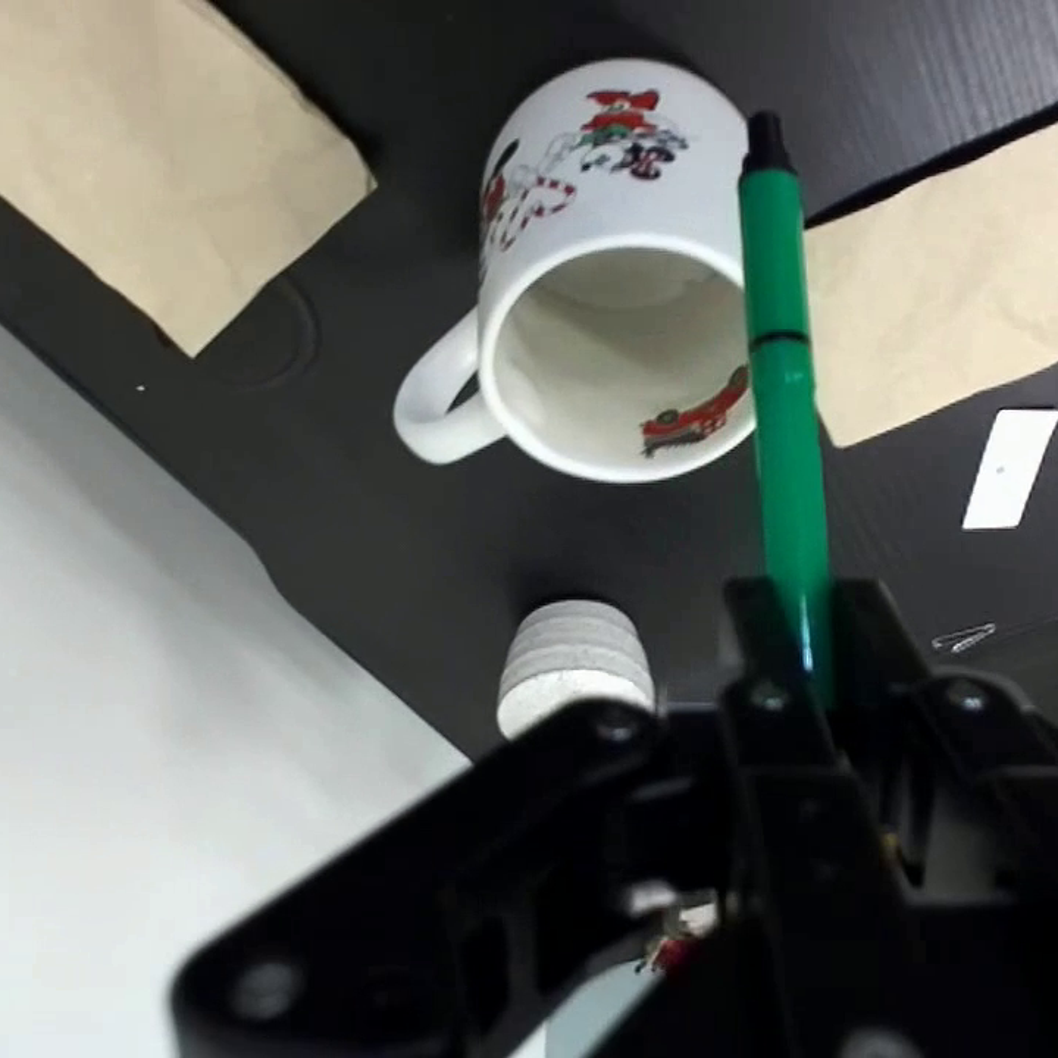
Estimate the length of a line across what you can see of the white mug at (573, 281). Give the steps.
True size ≈ 13.1 cm
Opposite edges: (573, 71), (573, 473)
Apparent size = 473 − 71 = 402 px
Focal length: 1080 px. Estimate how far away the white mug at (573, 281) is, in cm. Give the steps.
Depth = focal length × true size ÷ apparent size = 1080 × 13.1 ÷ 402 = 35.2 cm
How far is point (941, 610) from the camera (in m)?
0.57
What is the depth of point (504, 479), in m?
0.49
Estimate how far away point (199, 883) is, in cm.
53.1
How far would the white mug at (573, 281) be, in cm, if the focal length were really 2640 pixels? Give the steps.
Depth = focal length × true size ÷ apparent size = 2640 × 13.1 ÷ 402 = 86.0 cm
